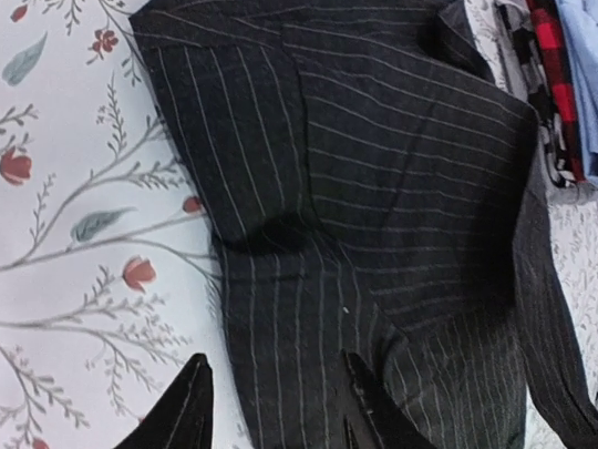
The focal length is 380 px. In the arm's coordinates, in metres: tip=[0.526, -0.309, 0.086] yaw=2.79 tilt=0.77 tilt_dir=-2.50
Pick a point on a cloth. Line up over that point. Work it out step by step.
Cloth: pixel (358, 155)
Where the gripper would land: (192, 315)
Offset right in the image ≈ 0.077 m
Offset up in the image ≈ 0.080 m
Image right, in the arm's axes = (cos(yaw), sin(yaw)) = (cos(2.79), sin(2.79)) = (-0.939, 0.344)
Image up, in the arm's axes = (-sin(yaw), cos(yaw)) = (-0.344, -0.939)
Move = offset right × image right + offset up × image up = 0.077 × (-0.939, 0.344) + 0.080 × (-0.344, -0.939) = (-0.100, -0.049) m
New position = tip + move = (0.526, -0.309) + (-0.100, -0.049) = (0.426, -0.358) m
Distance to move = √((-0.100)² + (-0.049)²) = 0.111 m
Lined up to begin with (within 0.02 m)? 0.111 ≥ 0.02, so no
